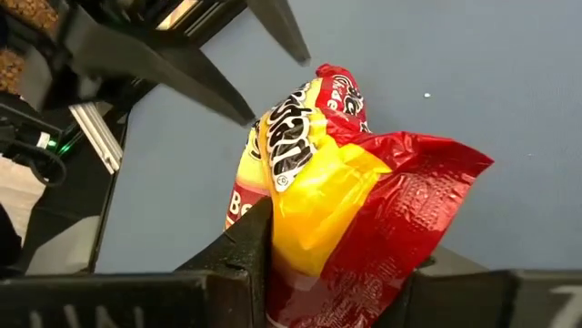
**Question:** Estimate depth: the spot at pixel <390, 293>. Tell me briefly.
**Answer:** Somewhere near 68mm.

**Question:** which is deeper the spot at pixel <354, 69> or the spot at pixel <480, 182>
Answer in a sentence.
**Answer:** The spot at pixel <354, 69> is further away.

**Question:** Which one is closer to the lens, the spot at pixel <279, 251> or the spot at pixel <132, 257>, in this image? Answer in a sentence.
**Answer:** The spot at pixel <279, 251> is in front.

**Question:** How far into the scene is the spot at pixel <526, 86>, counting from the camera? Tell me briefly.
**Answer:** 125mm or so.

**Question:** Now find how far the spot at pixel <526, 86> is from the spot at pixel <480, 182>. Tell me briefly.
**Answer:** Around 47mm.

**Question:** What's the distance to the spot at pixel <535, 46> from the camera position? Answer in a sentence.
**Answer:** The camera is 130mm from the spot at pixel <535, 46>.

